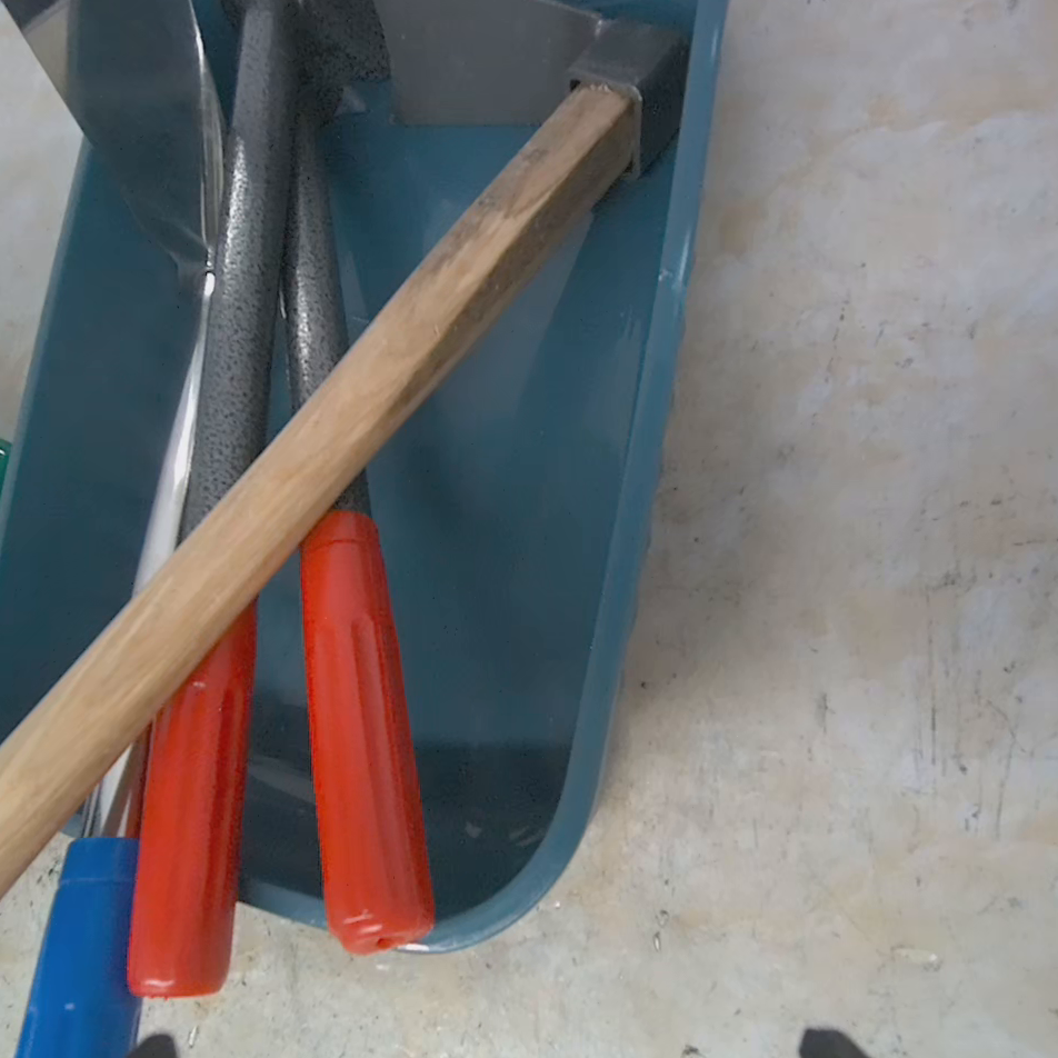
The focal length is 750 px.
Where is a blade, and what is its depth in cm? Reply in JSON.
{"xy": [107, 21], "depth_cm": 24.3}
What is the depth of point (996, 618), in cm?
21.0
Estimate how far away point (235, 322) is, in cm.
22.5
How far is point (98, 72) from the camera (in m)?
0.252
